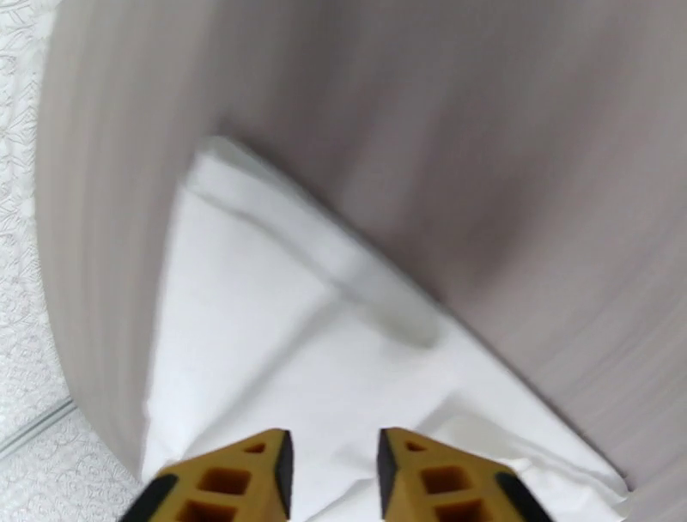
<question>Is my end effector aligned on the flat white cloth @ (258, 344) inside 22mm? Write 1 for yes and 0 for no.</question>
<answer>0</answer>
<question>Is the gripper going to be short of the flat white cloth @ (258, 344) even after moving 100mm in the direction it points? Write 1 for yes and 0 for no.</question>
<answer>0</answer>
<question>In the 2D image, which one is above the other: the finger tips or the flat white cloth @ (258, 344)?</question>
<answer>the flat white cloth @ (258, 344)</answer>
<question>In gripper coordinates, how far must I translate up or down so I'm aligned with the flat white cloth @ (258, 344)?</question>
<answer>down: 28mm</answer>
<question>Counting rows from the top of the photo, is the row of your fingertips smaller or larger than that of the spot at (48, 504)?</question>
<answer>smaller</answer>
